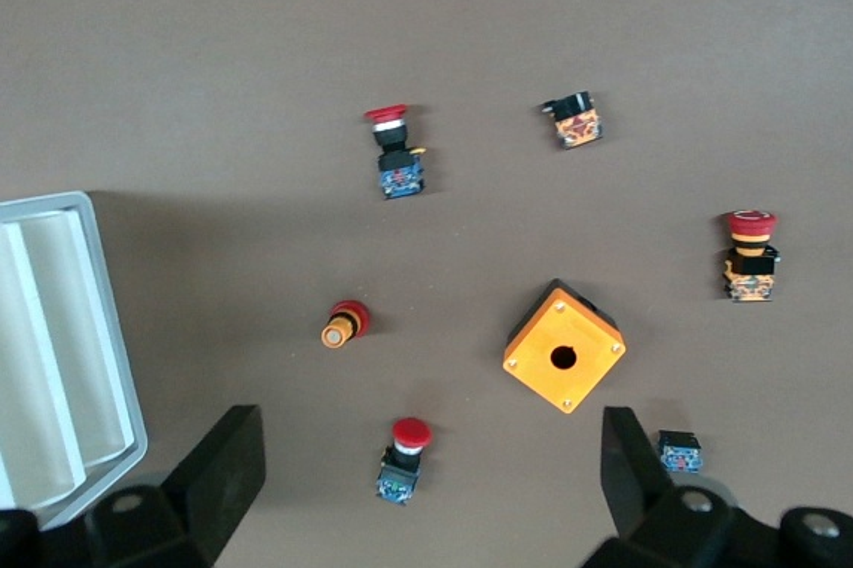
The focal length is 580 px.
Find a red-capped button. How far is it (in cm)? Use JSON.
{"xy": [411, 431], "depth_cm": 55.6}
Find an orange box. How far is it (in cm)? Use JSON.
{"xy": [567, 342], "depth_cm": 47.7}
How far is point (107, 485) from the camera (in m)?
0.556
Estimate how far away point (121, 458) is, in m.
0.581
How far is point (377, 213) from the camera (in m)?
0.537
